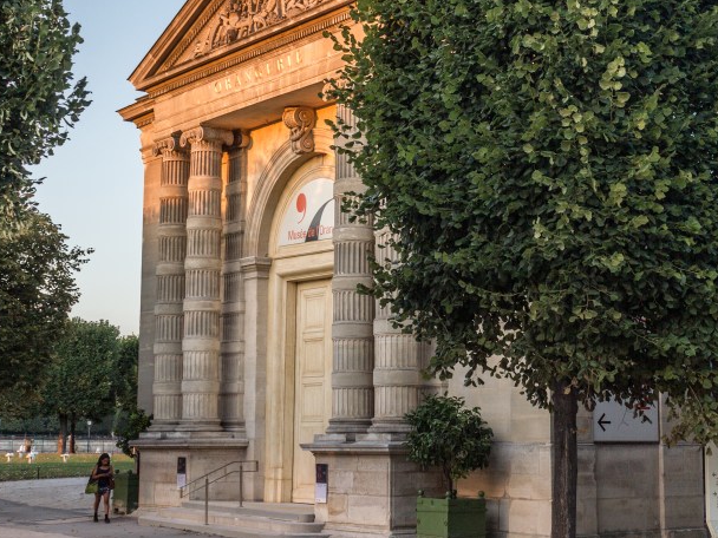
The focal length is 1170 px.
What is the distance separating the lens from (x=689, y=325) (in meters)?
12.5

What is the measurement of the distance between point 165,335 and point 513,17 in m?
15.5

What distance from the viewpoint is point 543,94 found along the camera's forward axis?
40.9ft

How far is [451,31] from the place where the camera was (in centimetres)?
1354

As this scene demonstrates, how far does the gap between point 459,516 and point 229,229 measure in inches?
409

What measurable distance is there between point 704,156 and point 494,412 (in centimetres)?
835

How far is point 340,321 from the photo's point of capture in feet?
73.3

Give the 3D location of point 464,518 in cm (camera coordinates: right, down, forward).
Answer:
(174, 409, 1933)

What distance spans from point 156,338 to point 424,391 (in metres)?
8.08

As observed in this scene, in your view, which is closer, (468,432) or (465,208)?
(465,208)

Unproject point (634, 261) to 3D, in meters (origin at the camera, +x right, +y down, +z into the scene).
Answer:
(2.85, -0.08, 12.06)

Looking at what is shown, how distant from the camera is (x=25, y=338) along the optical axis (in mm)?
27164

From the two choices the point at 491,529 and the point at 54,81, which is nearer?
the point at 54,81

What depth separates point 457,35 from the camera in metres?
13.6

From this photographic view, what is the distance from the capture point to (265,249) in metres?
26.5

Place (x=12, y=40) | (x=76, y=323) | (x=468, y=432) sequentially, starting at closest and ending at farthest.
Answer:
1. (x=12, y=40)
2. (x=468, y=432)
3. (x=76, y=323)

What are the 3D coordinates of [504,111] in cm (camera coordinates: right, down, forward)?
(161, -174, 1283)

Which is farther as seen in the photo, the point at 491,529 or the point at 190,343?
the point at 190,343

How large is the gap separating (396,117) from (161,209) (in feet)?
44.5

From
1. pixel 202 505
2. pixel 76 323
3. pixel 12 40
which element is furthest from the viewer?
pixel 76 323

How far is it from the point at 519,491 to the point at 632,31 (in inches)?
372

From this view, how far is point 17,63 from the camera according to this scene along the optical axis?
13.0 m

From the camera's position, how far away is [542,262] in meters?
12.7
